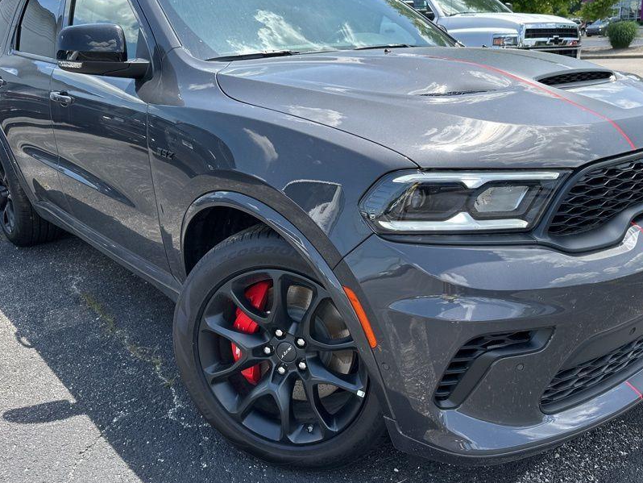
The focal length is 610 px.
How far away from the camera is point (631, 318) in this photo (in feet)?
5.39

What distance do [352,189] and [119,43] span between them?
126cm

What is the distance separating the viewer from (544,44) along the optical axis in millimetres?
9973

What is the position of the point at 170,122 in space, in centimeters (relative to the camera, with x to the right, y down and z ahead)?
(-55, -43, 222)

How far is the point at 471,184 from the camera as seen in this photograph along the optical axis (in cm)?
153

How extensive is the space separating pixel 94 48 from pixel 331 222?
4.34ft

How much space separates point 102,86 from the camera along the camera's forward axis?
2.69 m

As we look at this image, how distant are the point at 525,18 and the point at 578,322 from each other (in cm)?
991

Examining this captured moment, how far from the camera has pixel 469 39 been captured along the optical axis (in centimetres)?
992

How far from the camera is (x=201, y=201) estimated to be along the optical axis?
211cm

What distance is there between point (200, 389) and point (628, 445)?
59.5 inches

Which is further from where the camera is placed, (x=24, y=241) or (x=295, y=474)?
(x=24, y=241)

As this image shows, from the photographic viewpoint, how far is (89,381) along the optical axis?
272cm

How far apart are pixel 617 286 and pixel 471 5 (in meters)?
10.6

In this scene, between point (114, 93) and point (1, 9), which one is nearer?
point (114, 93)

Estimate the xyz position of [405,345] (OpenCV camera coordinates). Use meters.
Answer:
(0.22, 0.27, 1.58)

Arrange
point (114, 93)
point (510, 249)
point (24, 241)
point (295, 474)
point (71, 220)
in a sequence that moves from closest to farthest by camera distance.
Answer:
1. point (510, 249)
2. point (295, 474)
3. point (114, 93)
4. point (71, 220)
5. point (24, 241)

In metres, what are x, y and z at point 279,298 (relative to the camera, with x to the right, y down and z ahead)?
(-0.13, 0.18, 1.93)

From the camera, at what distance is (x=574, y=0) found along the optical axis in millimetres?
17955

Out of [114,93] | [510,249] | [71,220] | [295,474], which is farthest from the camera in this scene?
[71,220]

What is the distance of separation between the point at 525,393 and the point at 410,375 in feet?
1.01

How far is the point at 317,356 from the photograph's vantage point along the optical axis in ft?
6.35

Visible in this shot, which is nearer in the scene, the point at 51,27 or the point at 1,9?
the point at 51,27
